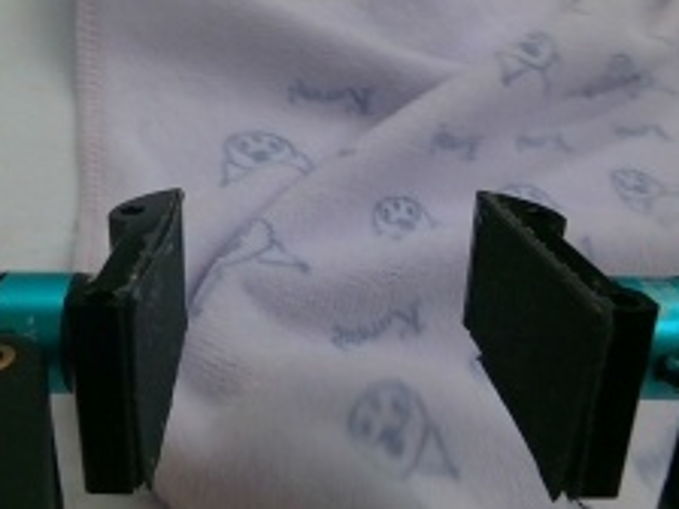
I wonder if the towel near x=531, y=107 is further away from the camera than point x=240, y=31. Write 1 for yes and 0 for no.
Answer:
1
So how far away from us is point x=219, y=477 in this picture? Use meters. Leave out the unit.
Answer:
0.111
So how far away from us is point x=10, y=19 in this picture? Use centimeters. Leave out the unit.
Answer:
19.1
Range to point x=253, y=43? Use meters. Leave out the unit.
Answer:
0.199
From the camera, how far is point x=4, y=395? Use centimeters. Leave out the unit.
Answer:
5.9
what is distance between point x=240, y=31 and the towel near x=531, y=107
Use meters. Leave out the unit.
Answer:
0.102
